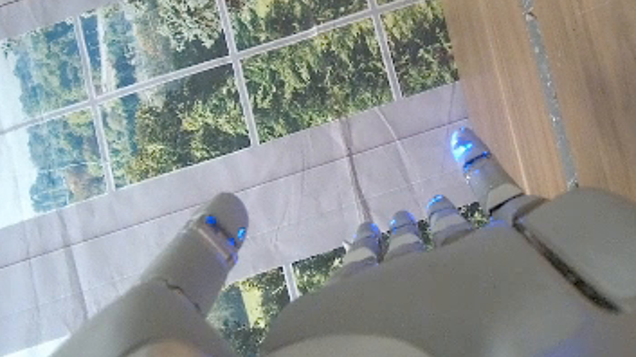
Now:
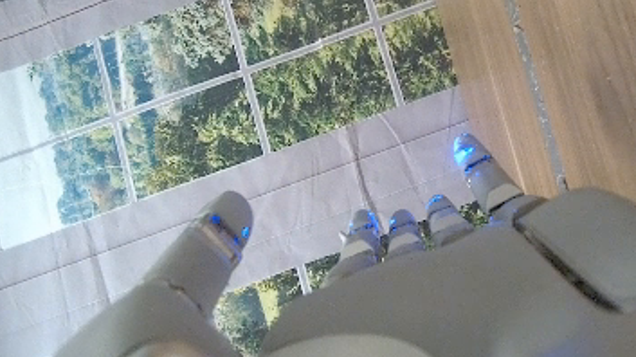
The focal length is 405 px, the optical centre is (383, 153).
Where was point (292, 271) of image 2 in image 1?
[279, 269]
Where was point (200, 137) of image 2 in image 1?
[185, 125]
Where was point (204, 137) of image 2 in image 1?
[188, 125]
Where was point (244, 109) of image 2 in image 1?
[232, 97]
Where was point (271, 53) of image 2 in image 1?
[262, 38]
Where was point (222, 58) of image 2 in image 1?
[210, 42]
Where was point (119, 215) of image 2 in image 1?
[96, 204]
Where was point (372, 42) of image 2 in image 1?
[369, 31]
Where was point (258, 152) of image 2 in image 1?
[245, 143]
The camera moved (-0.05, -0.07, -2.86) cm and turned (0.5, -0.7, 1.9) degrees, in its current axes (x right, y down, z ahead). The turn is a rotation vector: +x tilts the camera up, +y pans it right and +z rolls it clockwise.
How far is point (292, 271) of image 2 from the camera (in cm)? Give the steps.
Match in image 1: (279, 269)
Lens distortion: small, but non-square pixels can throw off triangulation
Depth ≈ 54.2 cm
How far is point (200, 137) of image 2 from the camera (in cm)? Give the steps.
Match in image 1: (185, 125)
Lens distortion: small
With the camera's turn undone = (185, 125) rotated by (-0.5, 0.7, -1.9) degrees = (190, 135)
Shift in x = 190 - 200 = -10 px
Pixels from centre = 190 - 383 = -193 px
Depth = (focal length · move right - pixels from centre · move ahead) / shift = (405 · (-0.05) - (-193) · (-2.86)) / (-10) = (-20.25 - 551.98) / (-10) = -572.23 / (-10) = 57.2 cm
